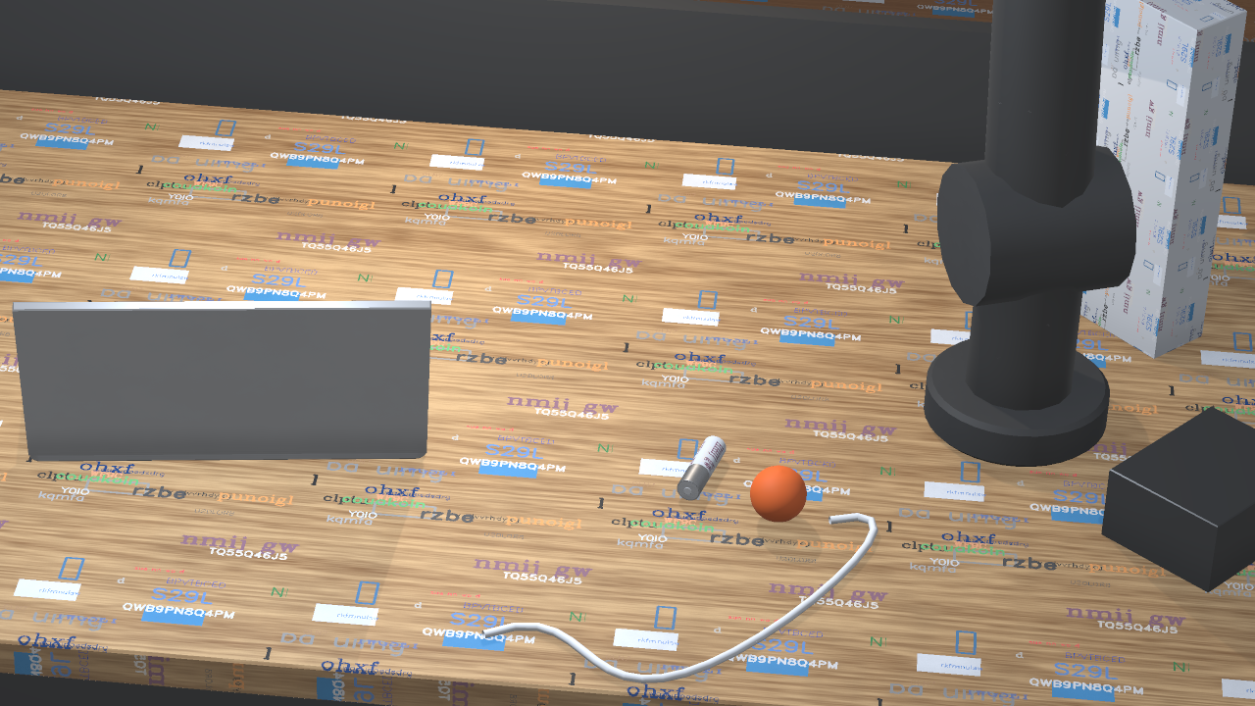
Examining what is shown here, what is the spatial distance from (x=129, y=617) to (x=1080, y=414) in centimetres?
75.2

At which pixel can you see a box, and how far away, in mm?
[1188,500], 2911 mm

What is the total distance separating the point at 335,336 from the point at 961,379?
0.513 m

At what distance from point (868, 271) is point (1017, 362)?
0.282 meters

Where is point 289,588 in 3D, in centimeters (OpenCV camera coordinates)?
(-24.7, 17.2, 288.0)

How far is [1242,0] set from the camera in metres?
5.725

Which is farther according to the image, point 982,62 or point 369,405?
point 982,62

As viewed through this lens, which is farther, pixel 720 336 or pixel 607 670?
pixel 720 336

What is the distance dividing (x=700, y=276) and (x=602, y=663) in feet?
1.777

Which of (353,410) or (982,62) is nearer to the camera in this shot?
(353,410)

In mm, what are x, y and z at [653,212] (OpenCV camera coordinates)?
(22, -119, 3347)

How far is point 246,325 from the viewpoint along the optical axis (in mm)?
2874

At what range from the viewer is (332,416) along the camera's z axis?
2.974 meters

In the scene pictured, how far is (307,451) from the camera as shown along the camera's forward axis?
3.010 metres

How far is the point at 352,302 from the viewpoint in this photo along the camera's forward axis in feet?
9.409

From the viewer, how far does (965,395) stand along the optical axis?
3.065 m

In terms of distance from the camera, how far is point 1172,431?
9.799 ft

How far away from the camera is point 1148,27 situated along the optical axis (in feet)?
10.038
